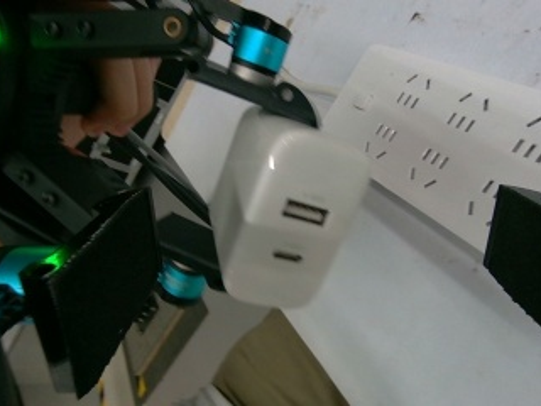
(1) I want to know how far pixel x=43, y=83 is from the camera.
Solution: About 0.128 meters.
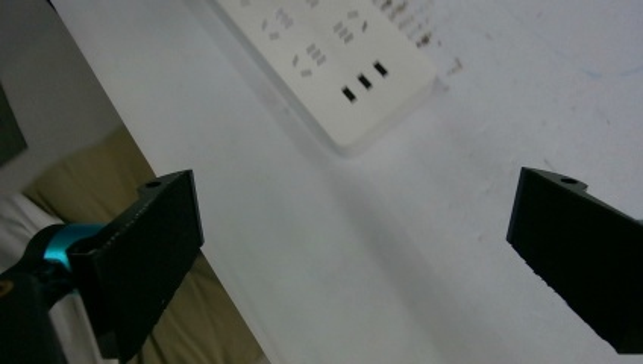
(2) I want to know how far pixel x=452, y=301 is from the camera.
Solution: About 0.220 meters.
